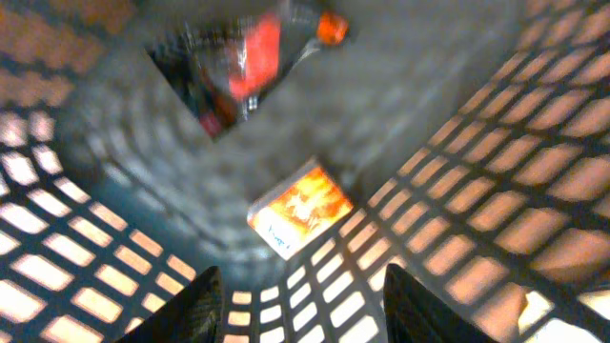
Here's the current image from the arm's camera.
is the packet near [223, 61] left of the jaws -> yes
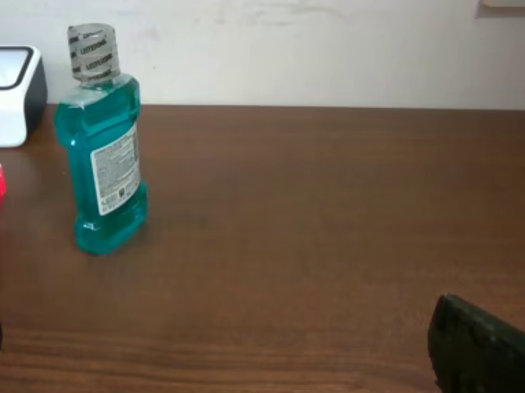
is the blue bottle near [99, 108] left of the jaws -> yes
